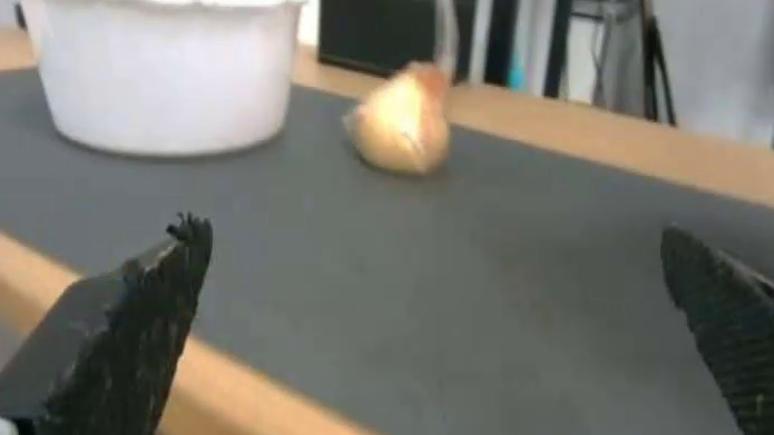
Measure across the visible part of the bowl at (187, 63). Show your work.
Physical span ≈ 19.4 cm
Edges: (35, 53), (291, 70)
Apparent span = sqrt((291 - 35)^2 + (70 - 53)^2) = 257 px
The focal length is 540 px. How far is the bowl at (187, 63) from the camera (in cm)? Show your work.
Depth = focal length * physical span / apparent span = 540 * 19.4 / 257 = 40.8 cm
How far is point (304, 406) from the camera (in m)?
0.231
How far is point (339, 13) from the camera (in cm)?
75.8
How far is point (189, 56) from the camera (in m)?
0.383
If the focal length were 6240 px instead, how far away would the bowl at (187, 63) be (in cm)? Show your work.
Depth = focal length * physical span / apparent span = 6240 * 19.4 / 257 = 471.0 cm
